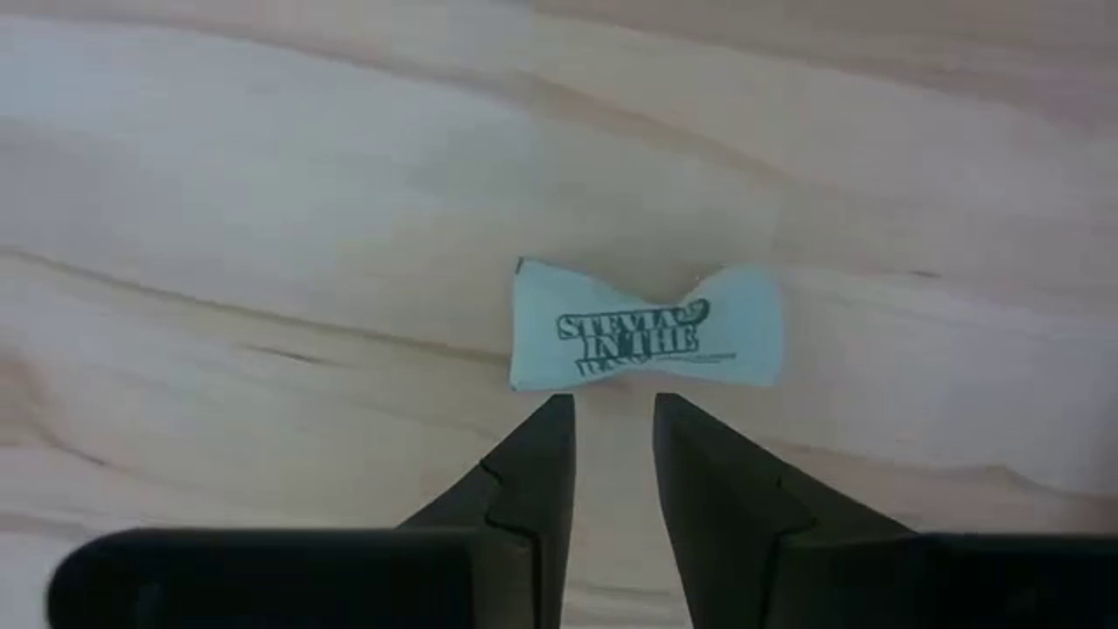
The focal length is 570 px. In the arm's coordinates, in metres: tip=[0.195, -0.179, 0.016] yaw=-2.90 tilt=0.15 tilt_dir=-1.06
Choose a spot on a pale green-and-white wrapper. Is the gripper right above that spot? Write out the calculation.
Pale green-and-white wrapper: pixel (591, 334)
Going straight down, the gripper lands at: (610, 374)
Offset right in the image ≈ -0.005 m
Offset up in the image ≈ 0.009 m
Image right, in the arm's axes = (cos(yaw), sin(yaw)) = (cos(-2.90), sin(-2.90)) = (-0.971, -0.239)
Image up, in the arm's axes = (-sin(yaw), cos(yaw)) = (0.239, -0.971)
Move = offset right × image right + offset up × image up = -0.005 × (-0.971, -0.239) + 0.009 × (0.239, -0.971) = (0.007, -0.008) m
Target = tip + move = (0.195, -0.179) + (0.007, -0.008) = (0.202, -0.187) m
Distance to move = √(0.007² + (-0.008)²) = 0.011 m
Lined up (within 0.02 m)? 0.011 < 0.02, so yes
